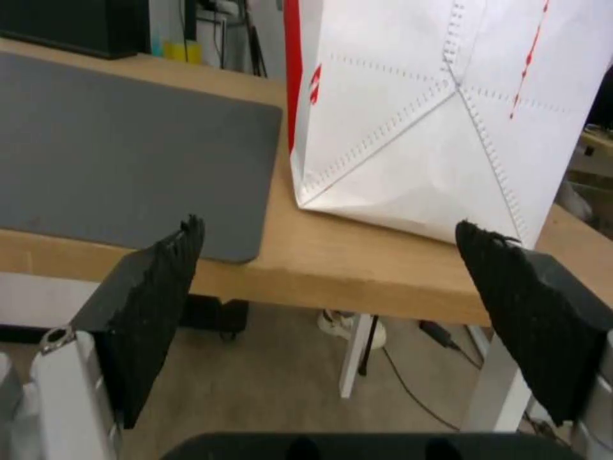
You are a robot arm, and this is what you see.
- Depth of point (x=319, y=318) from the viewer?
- 127.3 centimeters
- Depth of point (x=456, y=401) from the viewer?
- 113.6 centimeters
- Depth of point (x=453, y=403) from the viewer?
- 112.7 centimeters
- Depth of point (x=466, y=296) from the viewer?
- 19.9 centimeters
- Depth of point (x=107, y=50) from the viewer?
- 55.3 centimeters
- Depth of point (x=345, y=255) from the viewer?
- 20.6 centimeters
